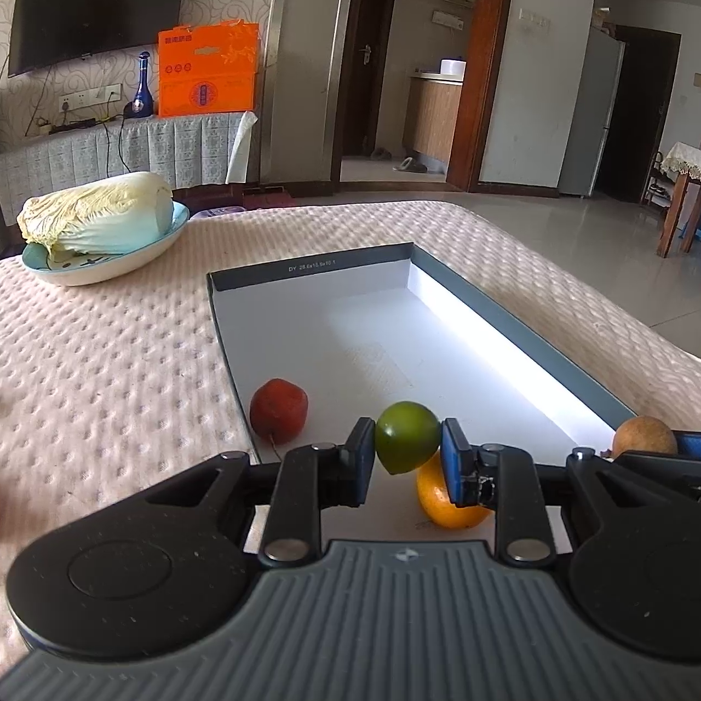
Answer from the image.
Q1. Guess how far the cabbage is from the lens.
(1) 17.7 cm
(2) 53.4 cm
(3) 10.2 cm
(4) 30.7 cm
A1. 4

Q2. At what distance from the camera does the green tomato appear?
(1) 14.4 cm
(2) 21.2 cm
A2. 1

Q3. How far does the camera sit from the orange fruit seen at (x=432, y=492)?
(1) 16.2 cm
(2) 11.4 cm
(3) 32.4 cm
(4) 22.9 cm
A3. 1

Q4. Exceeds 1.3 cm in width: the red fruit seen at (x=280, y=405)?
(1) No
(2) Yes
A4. 2

